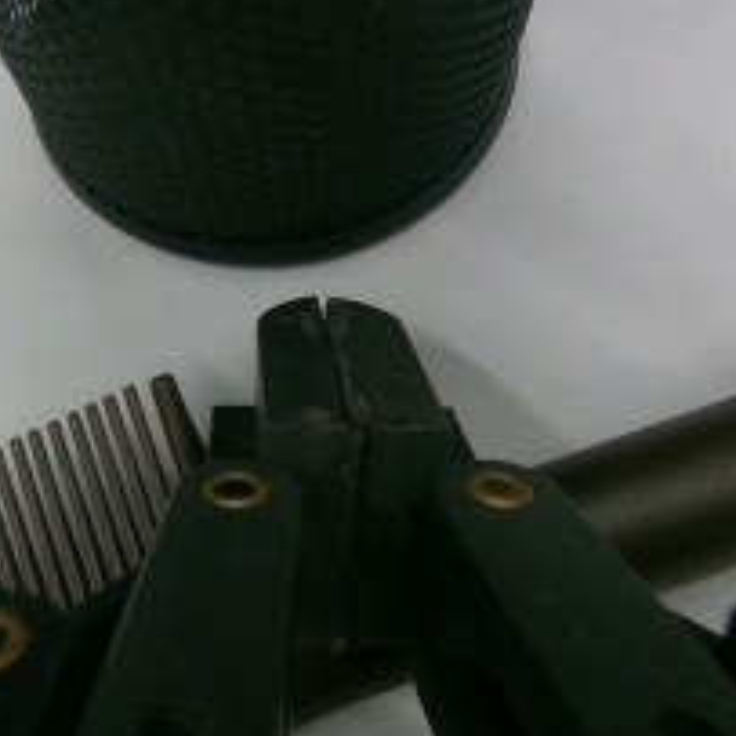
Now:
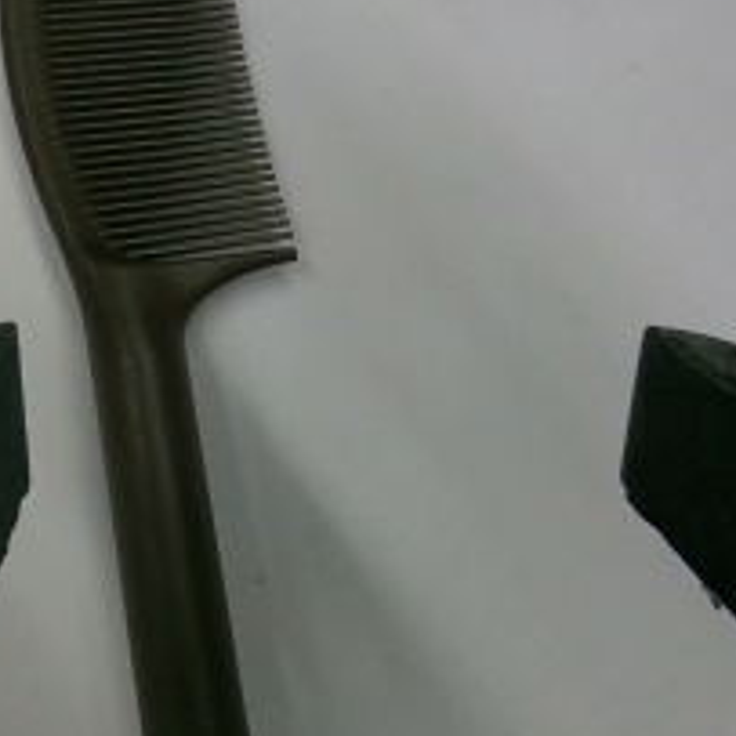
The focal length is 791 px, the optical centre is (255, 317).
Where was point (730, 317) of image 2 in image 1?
out of view
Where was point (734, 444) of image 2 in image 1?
on the gripper
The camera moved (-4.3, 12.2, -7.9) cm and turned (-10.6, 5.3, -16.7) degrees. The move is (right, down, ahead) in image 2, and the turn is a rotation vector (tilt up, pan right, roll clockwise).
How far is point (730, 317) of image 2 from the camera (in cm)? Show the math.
In image 1: out of view, so can't triangulate
Estimated depth ~ 17.7 cm
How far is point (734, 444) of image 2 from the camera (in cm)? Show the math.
In image 1: it moves with the camera, so can't triangulate
Estimated depth ~ 7.8 cm
